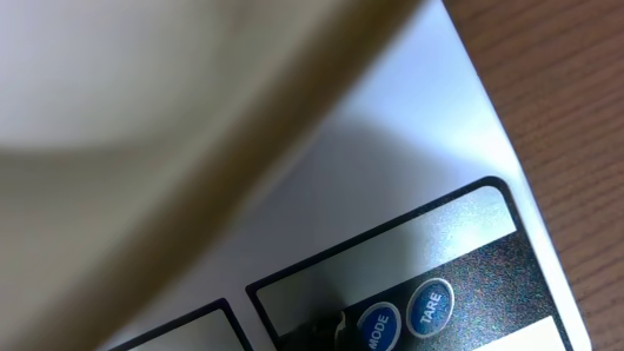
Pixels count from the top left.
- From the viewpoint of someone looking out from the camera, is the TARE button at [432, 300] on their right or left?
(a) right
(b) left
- (a) right
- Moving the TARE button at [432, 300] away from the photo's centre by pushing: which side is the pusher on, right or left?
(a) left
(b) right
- (a) left
